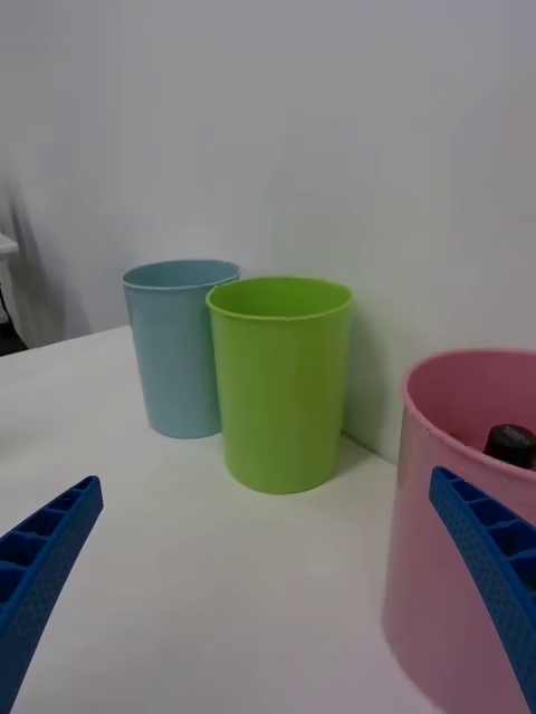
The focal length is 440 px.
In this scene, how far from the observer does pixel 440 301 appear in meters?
0.452

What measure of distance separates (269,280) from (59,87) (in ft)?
3.119

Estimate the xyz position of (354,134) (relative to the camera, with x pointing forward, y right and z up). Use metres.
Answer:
(0.474, 0.099, 0.246)

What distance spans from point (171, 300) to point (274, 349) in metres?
0.168

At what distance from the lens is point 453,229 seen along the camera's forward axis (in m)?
0.420

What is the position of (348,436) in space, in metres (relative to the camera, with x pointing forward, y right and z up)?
(0.617, 0.120, -0.107)

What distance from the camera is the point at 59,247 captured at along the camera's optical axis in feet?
4.952

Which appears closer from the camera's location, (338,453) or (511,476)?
(511,476)

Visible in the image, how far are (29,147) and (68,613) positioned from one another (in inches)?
60.65

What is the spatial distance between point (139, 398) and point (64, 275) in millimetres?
1039

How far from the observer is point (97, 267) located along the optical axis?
125.3cm

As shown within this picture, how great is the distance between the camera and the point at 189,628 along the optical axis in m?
0.369

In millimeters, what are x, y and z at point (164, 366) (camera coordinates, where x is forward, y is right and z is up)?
(578, -129, -8)

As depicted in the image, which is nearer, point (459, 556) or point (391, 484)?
point (459, 556)

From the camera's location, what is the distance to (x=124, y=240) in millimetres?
1042

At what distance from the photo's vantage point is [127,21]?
756mm

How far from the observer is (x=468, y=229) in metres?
0.409

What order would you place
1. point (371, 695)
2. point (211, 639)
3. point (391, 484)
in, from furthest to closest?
point (391, 484) > point (211, 639) > point (371, 695)

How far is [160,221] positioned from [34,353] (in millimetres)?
383

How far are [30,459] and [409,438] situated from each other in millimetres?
517

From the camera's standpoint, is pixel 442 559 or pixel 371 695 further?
pixel 371 695

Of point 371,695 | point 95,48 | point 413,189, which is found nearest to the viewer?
point 371,695

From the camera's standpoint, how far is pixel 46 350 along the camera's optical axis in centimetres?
92.9
